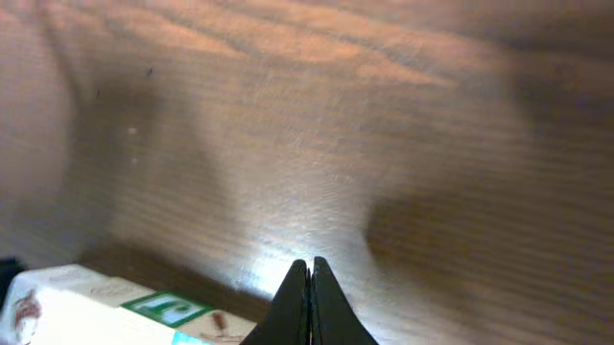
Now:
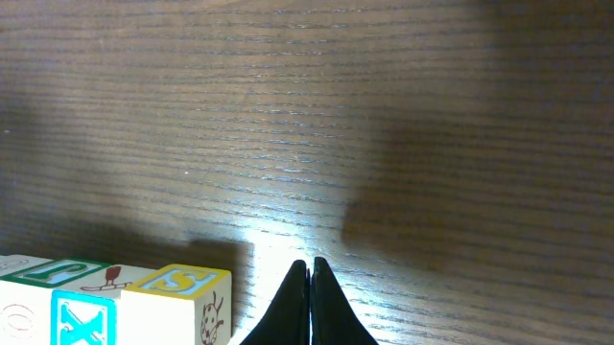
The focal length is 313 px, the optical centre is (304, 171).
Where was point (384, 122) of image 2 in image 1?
[521, 224]
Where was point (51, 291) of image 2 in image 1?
[173, 332]
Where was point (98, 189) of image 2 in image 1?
[212, 231]
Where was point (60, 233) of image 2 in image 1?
[165, 266]
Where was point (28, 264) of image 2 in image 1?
[134, 291]
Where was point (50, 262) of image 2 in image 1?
[155, 294]
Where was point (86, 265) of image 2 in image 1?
[190, 305]
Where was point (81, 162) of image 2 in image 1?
[200, 202]
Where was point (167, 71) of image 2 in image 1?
[304, 135]
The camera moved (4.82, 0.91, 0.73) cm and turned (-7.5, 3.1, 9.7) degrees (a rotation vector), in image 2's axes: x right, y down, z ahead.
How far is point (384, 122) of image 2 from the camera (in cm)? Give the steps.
Match in image 1: (521, 224)
Lens distortion: small
With the camera's turn undone = (521, 224) rotated by (7.5, -3.1, -9.7) degrees = (498, 147)
Shift in x = 498 - 384 = 114 px
Pixels from centre = 498 - 304 = 194 px
Depth = (focal length * move right - pixels from centre * move ahead) / shift = (313 * 4.82 - 194 * 0.73) / 114 = (1508.66 - 141.62) / 114 = 1367.04 / 114 = 12.0 cm
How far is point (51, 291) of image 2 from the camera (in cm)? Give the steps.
Match in image 1: (173, 332)
Lens distortion: small
With the camera's turn undone = (173, 332) rotated by (7.5, -3.1, -9.7) degrees = (186, 306)
Shift in x = 186 - 51 = 135 px
Pixels from centre = 186 - 304 = -118 px
Depth = (focal length * move right - pixels from centre * move ahead) / shift = (313 * 4.82 - (-118) * 0.73) / 135 = (1508.66 - (-86.14)) / 135 = 1594.8 / 135 = 11.8 cm
